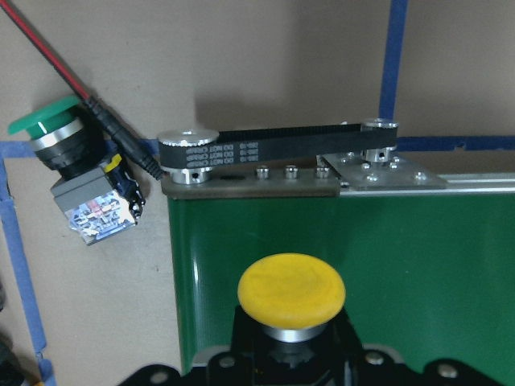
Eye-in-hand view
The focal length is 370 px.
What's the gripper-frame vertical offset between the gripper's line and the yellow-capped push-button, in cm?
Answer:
up 2.4
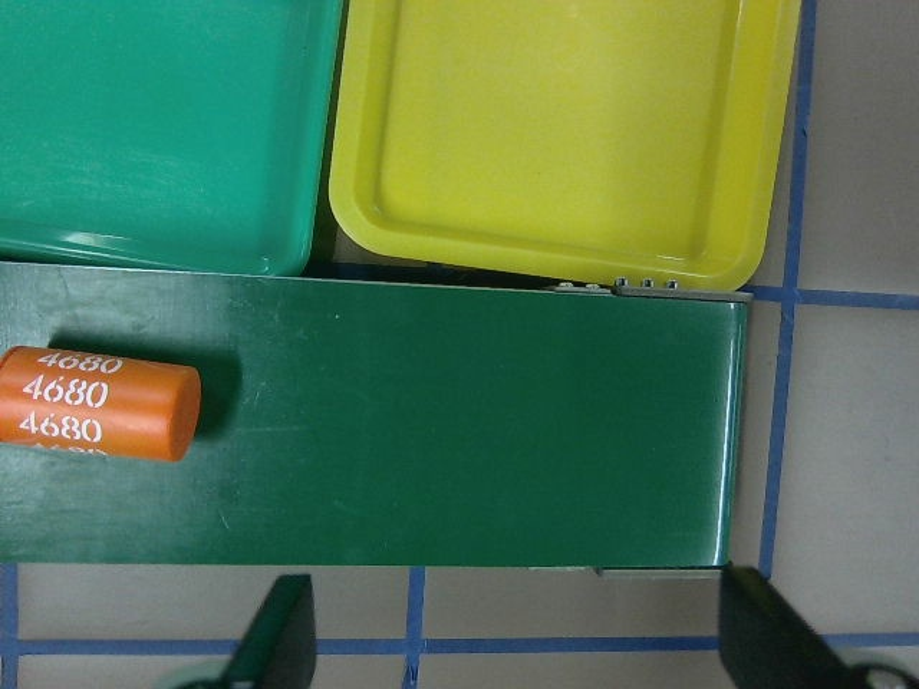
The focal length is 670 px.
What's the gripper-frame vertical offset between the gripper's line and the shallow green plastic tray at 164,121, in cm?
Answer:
up 16.1
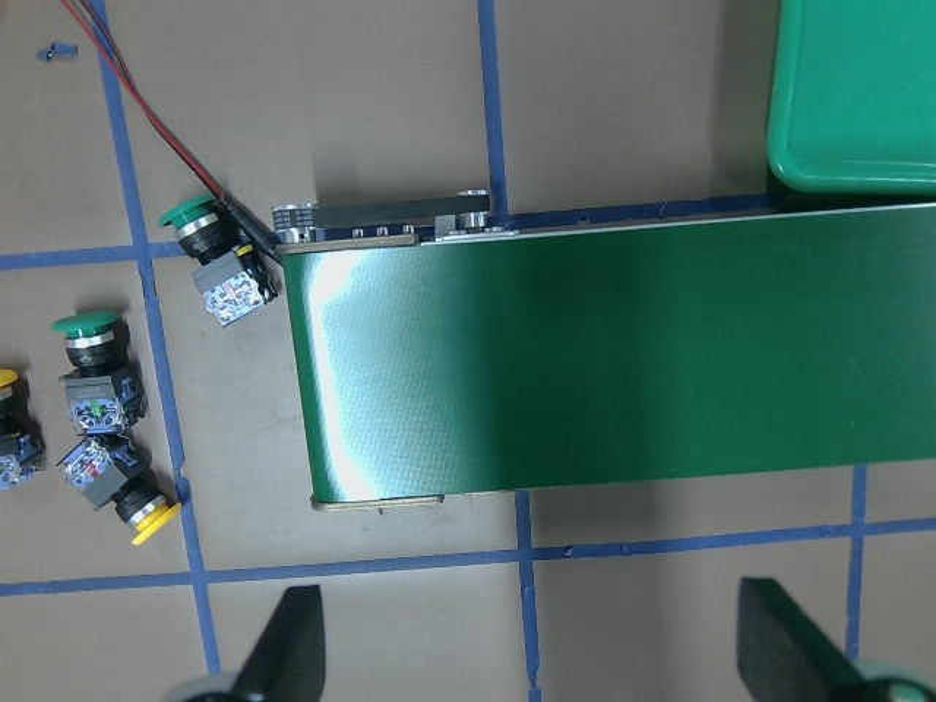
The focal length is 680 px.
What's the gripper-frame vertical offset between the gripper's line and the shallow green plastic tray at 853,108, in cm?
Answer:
up 18.1
